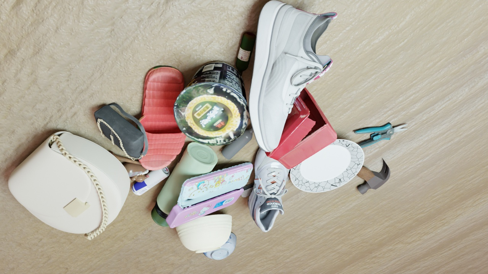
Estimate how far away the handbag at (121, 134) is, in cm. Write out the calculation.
Endpoints: (96, 110), (146, 153)
Actual span ~ 13.0 cm
Span in the image = sqrt((146 - 96)**2 + (153 - 110)**2) = 66 px
Focal length ~ 350 px
Depth = focal length * actual span / span in the image = 350 * 13.0 / 66 = 68.9 cm
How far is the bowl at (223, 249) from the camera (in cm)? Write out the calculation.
Endpoints: (207, 257), (235, 235)
Actual span ~ 10.6 cm
Span in the image = sqrt((235 - 207)**2 + (257 - 235)**2) = 36 px
Depth = focal length * actual span / span in the image = 350 * 10.6 / 36 = 103.1 cm
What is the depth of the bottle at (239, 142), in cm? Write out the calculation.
Endpoints: (223, 156), (252, 129)
Actual span ~ 9.1 cm
Span in the image = sqrt((252 - 223)**2 + (156 - 129)**2) = 40 px
Depth = focal length * actual span / span in the image = 350 * 9.1 / 40 = 79.6 cm
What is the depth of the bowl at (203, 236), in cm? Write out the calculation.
Endpoints: (178, 235), (232, 218)
Actual span ~ 14.9 cm
Span in the image = sqrt((232 - 178)**2 + (235 - 218)**2) = 57 px
Depth = focal length * actual span / span in the image = 350 * 14.9 / 57 = 91.5 cm
